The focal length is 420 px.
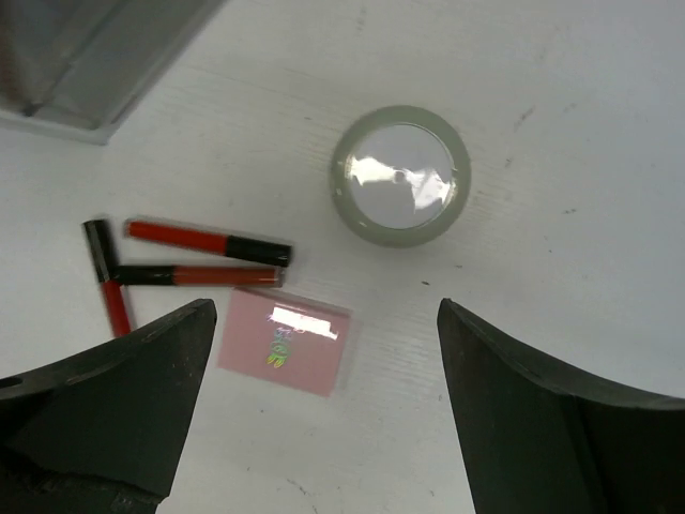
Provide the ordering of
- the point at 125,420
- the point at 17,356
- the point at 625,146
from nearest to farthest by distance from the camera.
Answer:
the point at 125,420 < the point at 625,146 < the point at 17,356

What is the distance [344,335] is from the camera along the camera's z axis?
0.830 feet

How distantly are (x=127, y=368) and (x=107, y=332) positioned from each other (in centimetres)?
21.5

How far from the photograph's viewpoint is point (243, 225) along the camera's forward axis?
10.03 inches

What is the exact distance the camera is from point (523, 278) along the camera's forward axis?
24.5cm

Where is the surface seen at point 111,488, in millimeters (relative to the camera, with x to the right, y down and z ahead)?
(-47, 46, 84)

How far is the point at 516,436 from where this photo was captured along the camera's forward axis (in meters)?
0.08

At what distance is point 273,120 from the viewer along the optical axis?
24.4 centimetres

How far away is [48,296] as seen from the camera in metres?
0.27

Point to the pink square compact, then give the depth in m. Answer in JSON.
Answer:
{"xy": [285, 341], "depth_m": 0.255}

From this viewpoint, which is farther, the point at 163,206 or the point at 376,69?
the point at 163,206

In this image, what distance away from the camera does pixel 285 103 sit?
0.24 meters

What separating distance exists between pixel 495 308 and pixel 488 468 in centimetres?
16.1

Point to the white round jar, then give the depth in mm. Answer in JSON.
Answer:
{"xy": [400, 176], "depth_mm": 214}

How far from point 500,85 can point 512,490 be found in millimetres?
211

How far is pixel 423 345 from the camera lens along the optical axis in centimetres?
25.6

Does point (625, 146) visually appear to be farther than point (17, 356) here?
No

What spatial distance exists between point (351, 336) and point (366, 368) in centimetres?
2.3

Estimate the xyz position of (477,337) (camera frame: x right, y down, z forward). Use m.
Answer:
(0.035, 0.019, 0.107)
